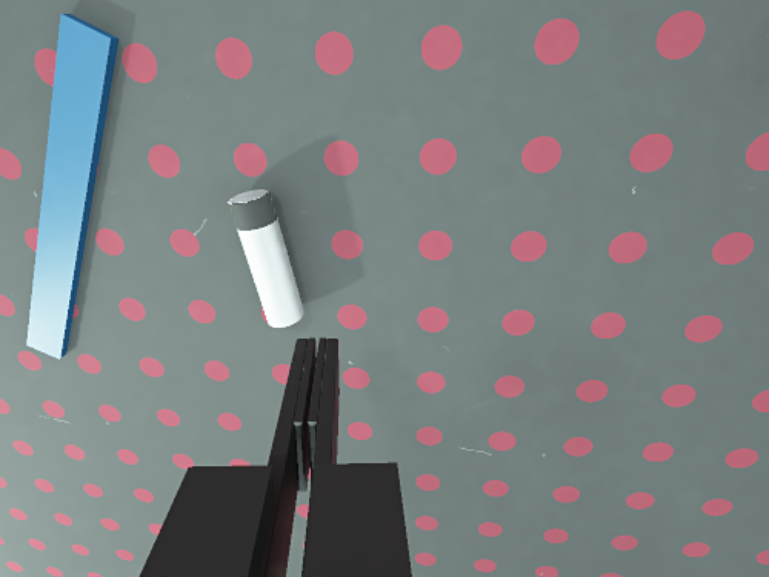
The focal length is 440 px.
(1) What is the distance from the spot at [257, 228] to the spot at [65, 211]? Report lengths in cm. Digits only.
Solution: 8
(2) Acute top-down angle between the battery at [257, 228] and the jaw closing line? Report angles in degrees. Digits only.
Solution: 80
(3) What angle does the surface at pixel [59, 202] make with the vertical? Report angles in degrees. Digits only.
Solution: 90
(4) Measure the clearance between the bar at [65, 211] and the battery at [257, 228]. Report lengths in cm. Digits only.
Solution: 5
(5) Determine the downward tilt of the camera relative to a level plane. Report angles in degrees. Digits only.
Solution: 59
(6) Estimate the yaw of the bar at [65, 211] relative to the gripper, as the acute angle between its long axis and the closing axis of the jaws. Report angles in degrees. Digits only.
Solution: 65
